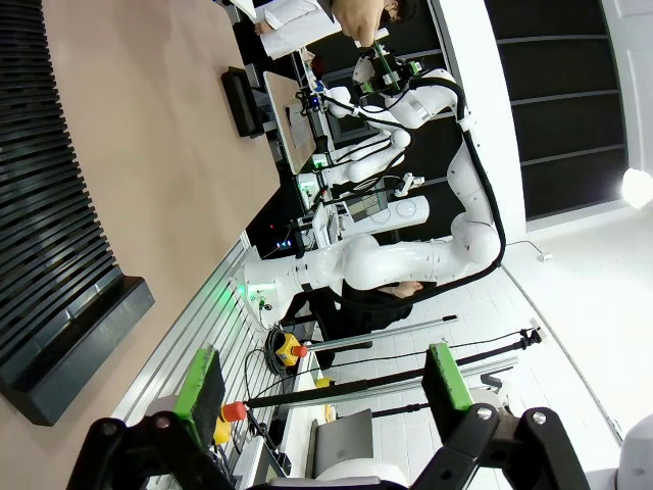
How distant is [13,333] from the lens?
0.606ft

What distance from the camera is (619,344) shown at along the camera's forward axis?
2.552 meters

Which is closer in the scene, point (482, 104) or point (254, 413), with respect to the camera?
point (254, 413)

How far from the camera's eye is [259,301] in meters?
1.013

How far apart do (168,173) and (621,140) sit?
21.650 ft

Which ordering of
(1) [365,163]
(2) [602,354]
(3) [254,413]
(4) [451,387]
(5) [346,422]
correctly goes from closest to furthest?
(4) [451,387]
(3) [254,413]
(5) [346,422]
(1) [365,163]
(2) [602,354]

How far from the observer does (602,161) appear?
181.36 inches

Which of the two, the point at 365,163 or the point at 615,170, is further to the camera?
the point at 615,170

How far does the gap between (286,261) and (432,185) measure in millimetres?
4467

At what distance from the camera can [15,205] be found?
20.7 centimetres

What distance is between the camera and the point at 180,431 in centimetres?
9.0

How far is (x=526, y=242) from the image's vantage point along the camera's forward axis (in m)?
4.795

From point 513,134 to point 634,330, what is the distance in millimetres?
3015

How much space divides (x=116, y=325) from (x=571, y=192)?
20.333 ft

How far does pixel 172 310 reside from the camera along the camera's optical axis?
1.451 feet

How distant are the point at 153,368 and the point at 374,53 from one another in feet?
2.581

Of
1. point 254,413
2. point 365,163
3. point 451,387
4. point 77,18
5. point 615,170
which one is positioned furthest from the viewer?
point 615,170

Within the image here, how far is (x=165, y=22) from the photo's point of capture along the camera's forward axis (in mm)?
539

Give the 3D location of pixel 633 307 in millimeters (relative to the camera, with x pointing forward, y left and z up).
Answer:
(2856, -3205, -594)

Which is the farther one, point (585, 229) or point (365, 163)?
point (585, 229)

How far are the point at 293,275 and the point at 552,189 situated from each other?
210.57 inches

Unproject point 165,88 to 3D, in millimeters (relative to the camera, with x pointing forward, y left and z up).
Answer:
(525, 261, 266)

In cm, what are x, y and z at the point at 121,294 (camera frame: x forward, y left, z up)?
(29.7, 18.4, -3.9)
